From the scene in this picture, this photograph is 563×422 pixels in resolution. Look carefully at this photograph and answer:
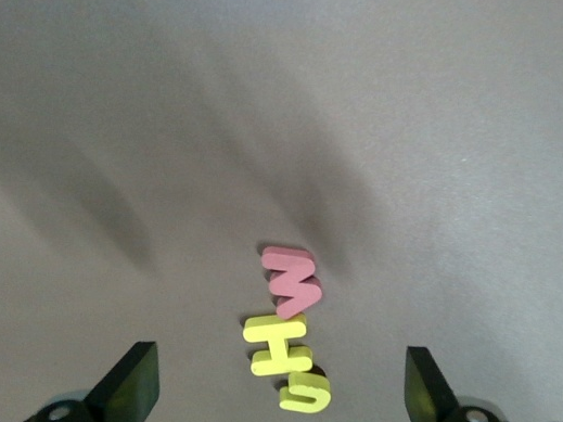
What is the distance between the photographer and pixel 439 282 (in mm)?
197

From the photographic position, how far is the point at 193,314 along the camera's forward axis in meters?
0.21

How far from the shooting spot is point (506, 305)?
0.20 metres

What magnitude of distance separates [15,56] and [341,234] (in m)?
0.16

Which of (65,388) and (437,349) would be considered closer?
(437,349)

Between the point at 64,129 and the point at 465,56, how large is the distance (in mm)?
177

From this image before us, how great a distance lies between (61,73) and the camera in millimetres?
185

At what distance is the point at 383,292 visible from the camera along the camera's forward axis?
20.2cm

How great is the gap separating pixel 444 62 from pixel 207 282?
0.15 metres

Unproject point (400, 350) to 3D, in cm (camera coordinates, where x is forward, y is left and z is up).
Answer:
(21.0, -6.1, -7.1)

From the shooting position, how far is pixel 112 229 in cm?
20.4

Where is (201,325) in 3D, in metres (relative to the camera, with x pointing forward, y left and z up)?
(0.216, 0.040, -0.058)

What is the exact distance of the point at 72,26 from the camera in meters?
0.18

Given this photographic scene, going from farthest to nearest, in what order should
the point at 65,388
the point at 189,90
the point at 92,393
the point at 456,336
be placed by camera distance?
1. the point at 65,388
2. the point at 456,336
3. the point at 189,90
4. the point at 92,393

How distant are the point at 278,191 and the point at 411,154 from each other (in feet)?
0.20

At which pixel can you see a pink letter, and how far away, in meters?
(292, 282), 0.196 meters

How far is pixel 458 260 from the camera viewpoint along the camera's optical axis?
0.19 meters

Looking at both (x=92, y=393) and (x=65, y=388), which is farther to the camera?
(x=65, y=388)

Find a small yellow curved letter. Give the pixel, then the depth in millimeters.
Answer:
[306,389], 211 millimeters
